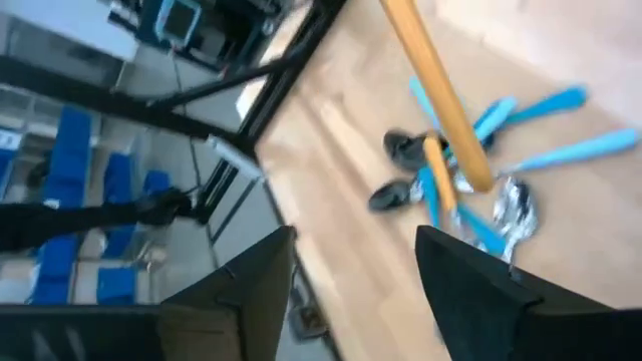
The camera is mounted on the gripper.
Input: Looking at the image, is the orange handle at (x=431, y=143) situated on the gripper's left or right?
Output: For the orange handle at (x=431, y=143), it's right.
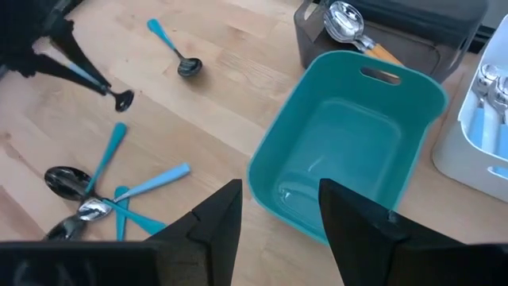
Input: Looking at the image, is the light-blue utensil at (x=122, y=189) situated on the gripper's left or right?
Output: For the light-blue utensil at (x=122, y=189), it's left.
